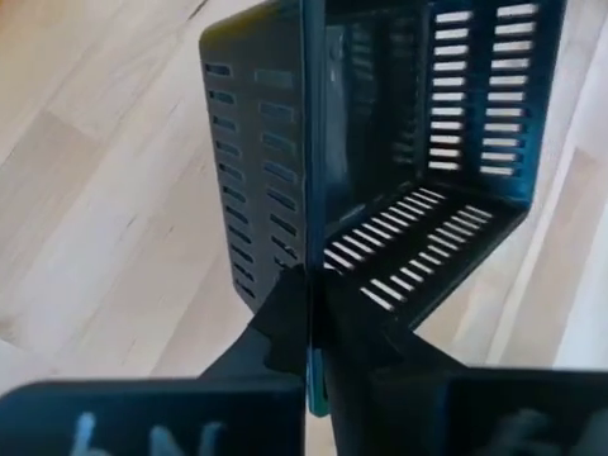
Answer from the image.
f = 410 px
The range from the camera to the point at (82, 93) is 24.5 centimetres.
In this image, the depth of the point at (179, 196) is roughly 25.9 centimetres.
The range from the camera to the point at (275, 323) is 7.5 centimetres.
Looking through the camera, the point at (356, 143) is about 20.8 centimetres away.
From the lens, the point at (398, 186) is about 23.4 centimetres away.
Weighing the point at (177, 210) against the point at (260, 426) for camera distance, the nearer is the point at (260, 426).
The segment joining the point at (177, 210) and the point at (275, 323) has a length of 20.0 centimetres.
